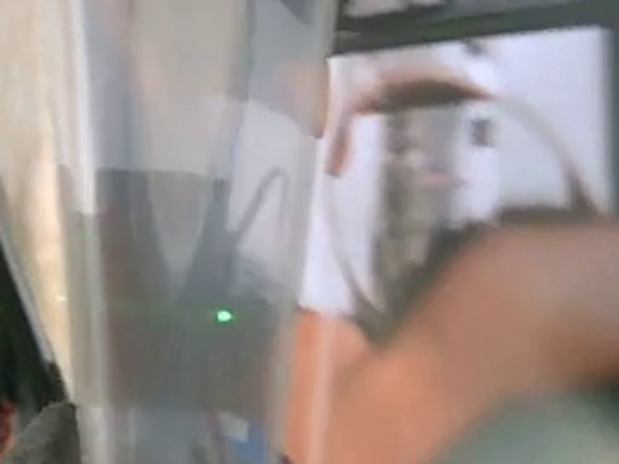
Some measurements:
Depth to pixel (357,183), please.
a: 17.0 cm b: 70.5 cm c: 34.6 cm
a
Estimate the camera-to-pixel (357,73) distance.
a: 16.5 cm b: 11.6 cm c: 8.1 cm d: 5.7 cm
a
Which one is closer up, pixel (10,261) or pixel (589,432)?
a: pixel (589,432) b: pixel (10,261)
a
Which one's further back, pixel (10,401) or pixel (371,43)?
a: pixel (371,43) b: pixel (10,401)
b
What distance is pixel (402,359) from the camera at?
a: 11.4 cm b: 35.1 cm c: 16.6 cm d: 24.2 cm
c
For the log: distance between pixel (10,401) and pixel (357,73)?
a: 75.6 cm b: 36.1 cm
b
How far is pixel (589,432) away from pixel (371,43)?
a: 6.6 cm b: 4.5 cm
a
